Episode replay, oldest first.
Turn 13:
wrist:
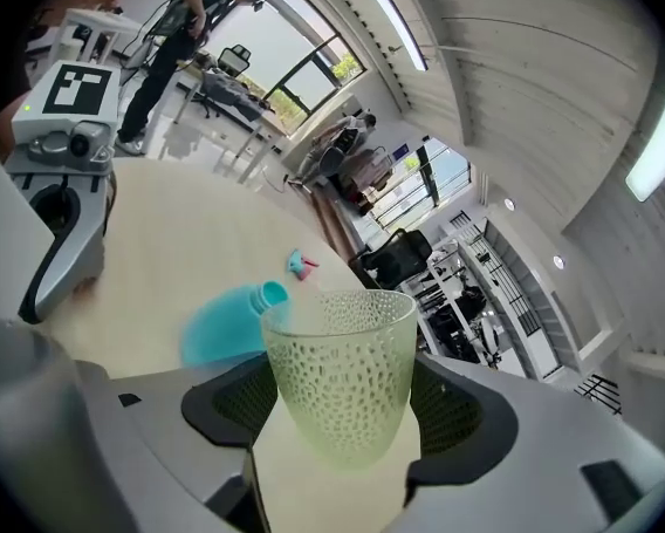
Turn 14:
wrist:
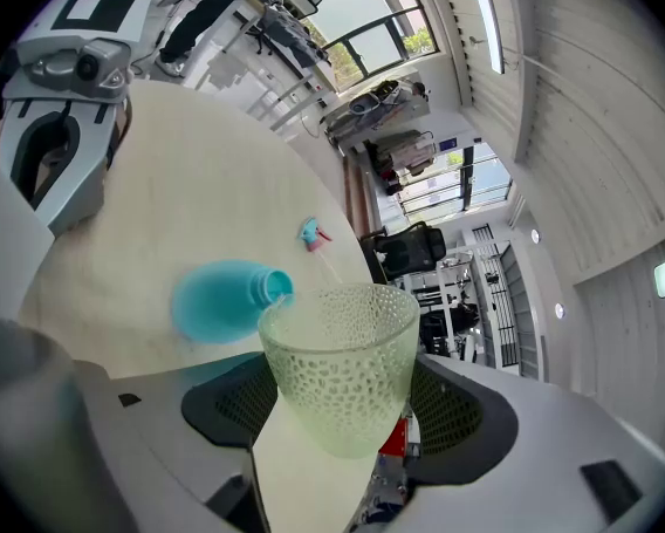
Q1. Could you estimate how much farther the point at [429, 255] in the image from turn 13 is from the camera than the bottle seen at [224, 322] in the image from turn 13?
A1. about 5.1ft

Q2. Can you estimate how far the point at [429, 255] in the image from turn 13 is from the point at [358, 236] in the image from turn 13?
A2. about 5.8ft

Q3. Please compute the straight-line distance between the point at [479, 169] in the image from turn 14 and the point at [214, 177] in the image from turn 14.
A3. about 21.8ft

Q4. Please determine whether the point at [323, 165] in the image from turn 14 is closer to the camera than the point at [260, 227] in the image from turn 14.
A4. no

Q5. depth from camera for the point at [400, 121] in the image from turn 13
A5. about 11.1ft

